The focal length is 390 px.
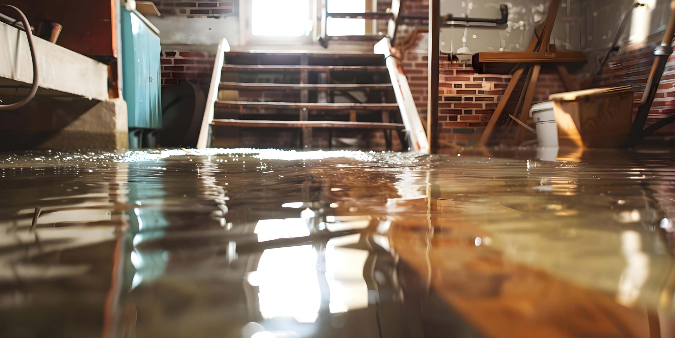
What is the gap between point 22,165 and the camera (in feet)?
4.29

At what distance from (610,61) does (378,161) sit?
14.6ft

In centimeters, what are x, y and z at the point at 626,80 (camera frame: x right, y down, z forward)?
(327, -100, 446)

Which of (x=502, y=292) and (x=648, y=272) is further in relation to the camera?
(x=648, y=272)

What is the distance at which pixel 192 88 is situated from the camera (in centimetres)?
378

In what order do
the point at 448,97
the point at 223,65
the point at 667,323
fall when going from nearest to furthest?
the point at 667,323 → the point at 223,65 → the point at 448,97

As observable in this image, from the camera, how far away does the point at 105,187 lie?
0.79 metres

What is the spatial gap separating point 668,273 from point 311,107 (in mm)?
2979

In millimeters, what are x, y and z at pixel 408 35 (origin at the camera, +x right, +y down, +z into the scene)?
(796, -1485, 4395)

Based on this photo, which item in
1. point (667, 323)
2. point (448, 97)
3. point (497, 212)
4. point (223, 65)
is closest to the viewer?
point (667, 323)

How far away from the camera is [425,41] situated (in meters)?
4.45

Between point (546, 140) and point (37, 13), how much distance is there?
4.21 metres

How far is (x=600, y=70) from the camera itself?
4.66 metres

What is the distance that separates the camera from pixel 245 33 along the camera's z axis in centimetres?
461

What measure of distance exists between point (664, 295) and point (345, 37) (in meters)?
4.17

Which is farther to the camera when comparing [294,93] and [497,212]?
[294,93]

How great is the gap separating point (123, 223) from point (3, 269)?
0.16 metres

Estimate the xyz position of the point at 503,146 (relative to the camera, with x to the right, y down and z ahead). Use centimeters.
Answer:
(171, -23, 405)

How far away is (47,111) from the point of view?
8.29ft

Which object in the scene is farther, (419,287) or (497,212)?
(497,212)

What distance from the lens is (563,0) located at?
5020mm

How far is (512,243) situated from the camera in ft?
1.25

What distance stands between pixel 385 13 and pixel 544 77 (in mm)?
2203
